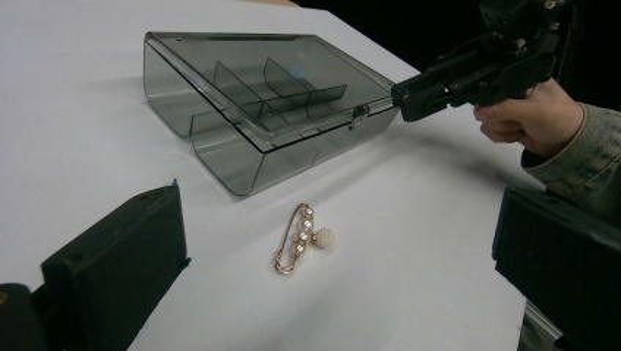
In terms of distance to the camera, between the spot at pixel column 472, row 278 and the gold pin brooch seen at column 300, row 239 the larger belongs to the spot at pixel column 472, row 278.
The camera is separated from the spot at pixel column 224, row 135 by 18cm.
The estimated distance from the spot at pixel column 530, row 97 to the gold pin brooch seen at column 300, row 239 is 26cm.
